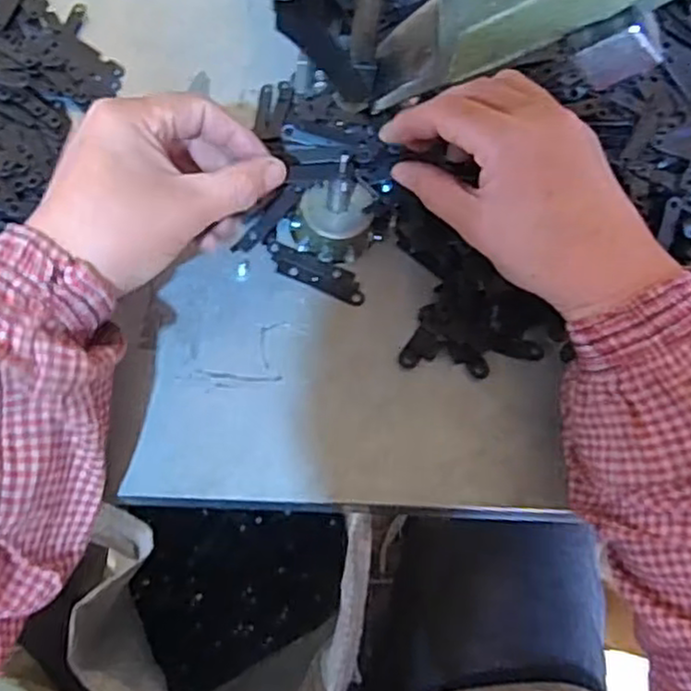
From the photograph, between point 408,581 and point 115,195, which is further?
point 408,581

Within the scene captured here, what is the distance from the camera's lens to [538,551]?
0.550m

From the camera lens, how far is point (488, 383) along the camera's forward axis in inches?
14.66

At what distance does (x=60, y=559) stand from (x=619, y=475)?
235mm

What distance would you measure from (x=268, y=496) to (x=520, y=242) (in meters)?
0.164

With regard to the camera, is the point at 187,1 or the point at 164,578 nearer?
the point at 187,1

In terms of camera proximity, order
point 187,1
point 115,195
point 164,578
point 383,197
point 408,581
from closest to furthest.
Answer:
point 115,195 → point 383,197 → point 187,1 → point 408,581 → point 164,578

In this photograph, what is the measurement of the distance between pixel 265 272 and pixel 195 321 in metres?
0.046

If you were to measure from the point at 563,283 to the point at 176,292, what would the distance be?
0.193 meters

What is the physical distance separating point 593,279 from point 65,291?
0.712 ft

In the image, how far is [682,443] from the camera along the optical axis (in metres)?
0.293

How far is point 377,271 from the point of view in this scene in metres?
0.387

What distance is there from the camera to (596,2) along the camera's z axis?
19.3 cm

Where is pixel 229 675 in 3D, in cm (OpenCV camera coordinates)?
(-11.3, 31.0, 71.4)

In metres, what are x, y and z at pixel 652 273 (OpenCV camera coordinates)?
(0.128, -0.032, 0.302)

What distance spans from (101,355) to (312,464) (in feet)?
0.381

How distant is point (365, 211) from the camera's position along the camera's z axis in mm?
377

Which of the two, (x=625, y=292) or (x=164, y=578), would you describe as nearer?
(x=625, y=292)

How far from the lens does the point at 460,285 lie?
0.375 meters

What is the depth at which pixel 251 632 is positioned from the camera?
727mm

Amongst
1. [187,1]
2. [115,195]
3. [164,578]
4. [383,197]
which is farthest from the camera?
[164,578]

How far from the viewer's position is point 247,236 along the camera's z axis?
38.4 centimetres

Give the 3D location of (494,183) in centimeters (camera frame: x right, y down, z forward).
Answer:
(6.5, -7.4, 31.1)
